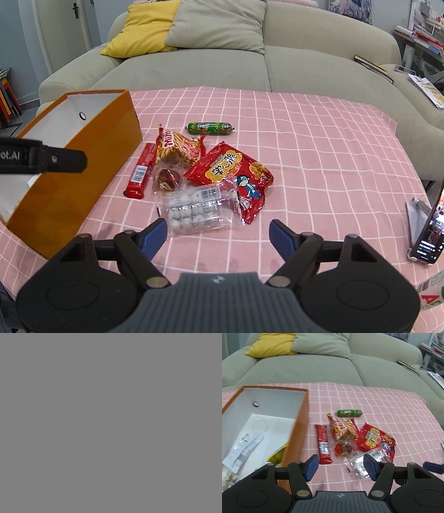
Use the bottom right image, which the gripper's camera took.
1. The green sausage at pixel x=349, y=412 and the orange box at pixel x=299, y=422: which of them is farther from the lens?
the green sausage
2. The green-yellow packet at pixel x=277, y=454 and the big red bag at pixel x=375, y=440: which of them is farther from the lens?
the big red bag
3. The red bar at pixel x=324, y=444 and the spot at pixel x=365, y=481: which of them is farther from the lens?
the red bar at pixel x=324, y=444
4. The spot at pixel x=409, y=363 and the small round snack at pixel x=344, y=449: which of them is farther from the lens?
the spot at pixel x=409, y=363
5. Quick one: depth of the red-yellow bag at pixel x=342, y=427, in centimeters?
31.5 cm
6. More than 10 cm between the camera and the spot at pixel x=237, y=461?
yes
